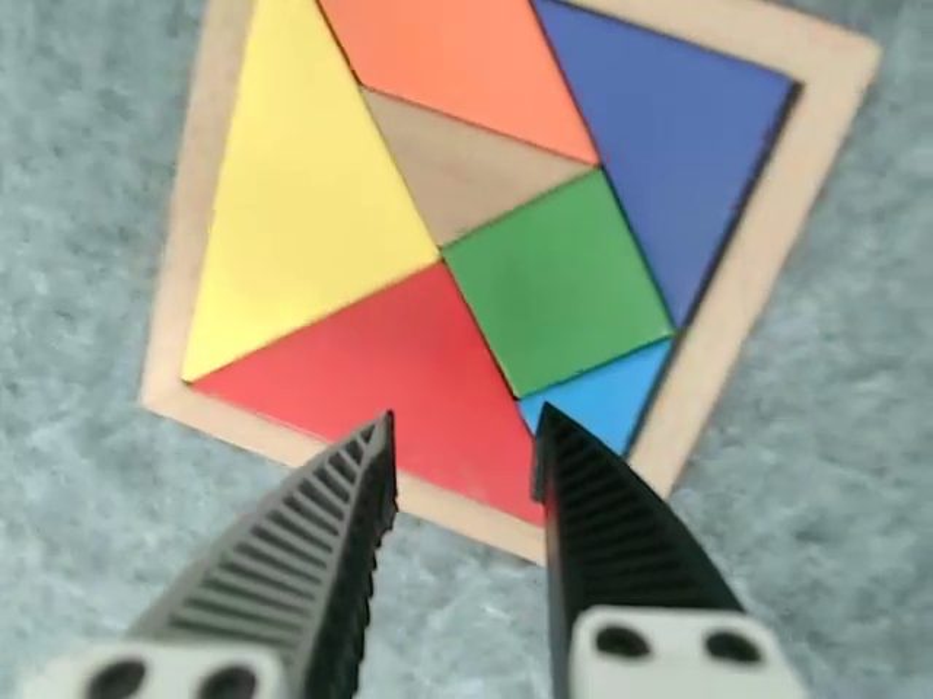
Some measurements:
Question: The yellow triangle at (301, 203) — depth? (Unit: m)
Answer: Depth: 0.146 meters.

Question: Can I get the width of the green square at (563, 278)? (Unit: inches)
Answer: I'd estimate 1.5 inches.

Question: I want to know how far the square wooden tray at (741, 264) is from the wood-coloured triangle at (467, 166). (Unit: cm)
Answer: Approximately 5.9 centimeters.

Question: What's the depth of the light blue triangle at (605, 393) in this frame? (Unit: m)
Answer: Roughly 0.146 meters from the viewpoint.

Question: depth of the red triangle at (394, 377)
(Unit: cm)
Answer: The red triangle at (394, 377) sits about 15.4 centimeters away.

